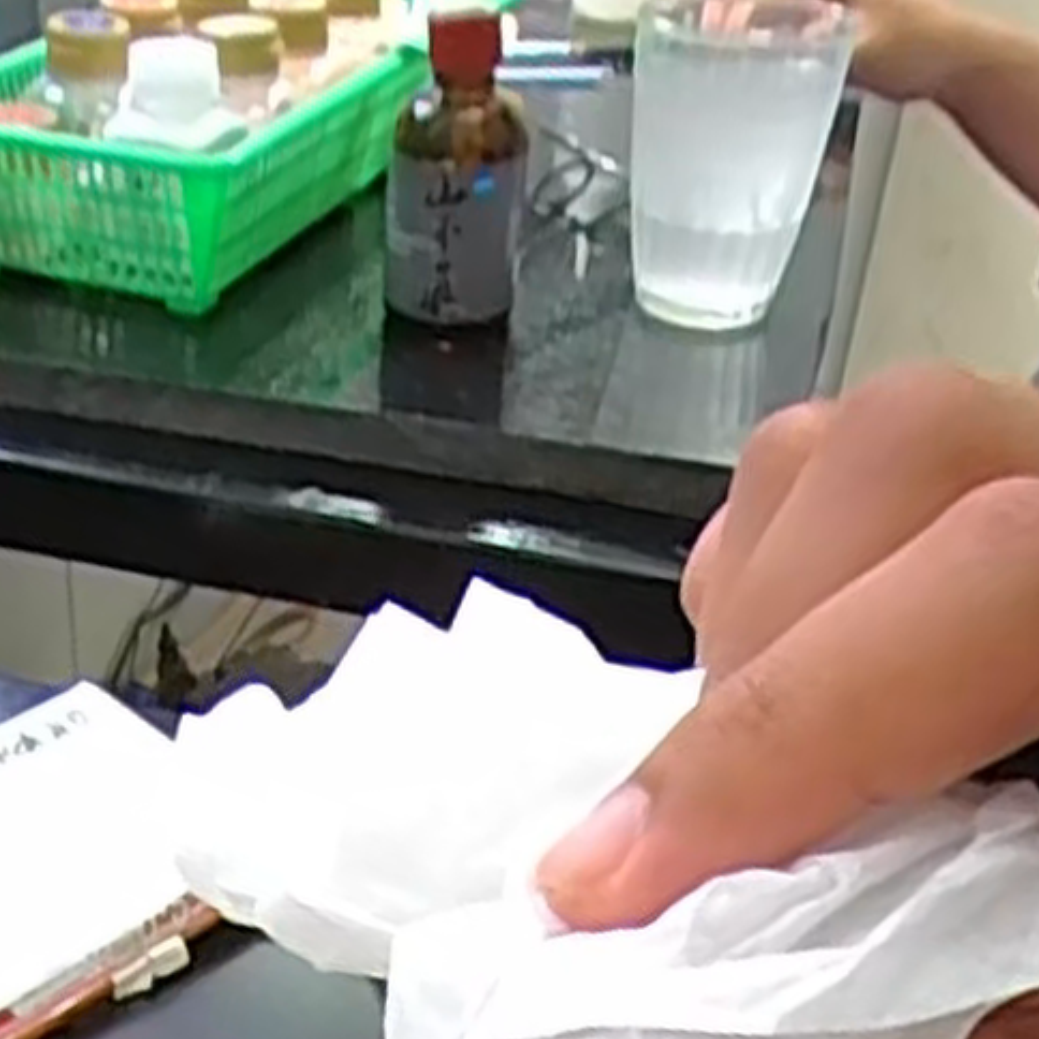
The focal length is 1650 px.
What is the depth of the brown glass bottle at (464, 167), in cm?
52.7
